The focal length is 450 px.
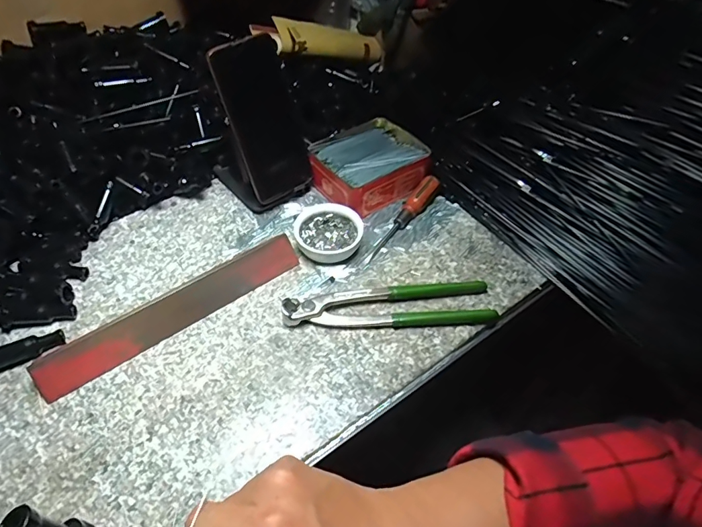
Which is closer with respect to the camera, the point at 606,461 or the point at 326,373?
the point at 606,461

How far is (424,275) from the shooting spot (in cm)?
48.0

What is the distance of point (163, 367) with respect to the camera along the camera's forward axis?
1.283 feet

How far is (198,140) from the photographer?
54.3 cm

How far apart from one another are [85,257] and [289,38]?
404 mm

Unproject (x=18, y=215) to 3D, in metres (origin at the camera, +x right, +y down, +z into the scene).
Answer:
(-0.359, -0.052, 0.458)

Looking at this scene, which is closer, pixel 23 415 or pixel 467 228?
pixel 23 415

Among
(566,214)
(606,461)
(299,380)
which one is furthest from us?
(566,214)

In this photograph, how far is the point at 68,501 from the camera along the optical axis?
316 millimetres

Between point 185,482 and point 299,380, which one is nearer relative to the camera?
point 185,482

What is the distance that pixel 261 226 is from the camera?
20.29 inches

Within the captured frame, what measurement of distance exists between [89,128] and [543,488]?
1.830ft

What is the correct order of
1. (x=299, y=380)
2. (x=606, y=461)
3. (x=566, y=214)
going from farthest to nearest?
(x=566, y=214) → (x=299, y=380) → (x=606, y=461)

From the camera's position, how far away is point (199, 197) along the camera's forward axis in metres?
0.548

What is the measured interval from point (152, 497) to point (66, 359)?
0.142m

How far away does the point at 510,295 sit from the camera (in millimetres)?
466

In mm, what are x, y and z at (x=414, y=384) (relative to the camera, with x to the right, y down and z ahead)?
(54, 105, 403)

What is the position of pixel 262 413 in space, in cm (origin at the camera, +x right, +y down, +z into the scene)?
(-7.3, 12.3, 36.9)

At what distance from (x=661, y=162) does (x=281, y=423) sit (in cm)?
47.5

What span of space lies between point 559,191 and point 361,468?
1.402 ft

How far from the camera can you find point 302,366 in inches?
15.77

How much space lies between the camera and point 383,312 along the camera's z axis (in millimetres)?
445

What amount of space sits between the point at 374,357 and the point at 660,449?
206 mm
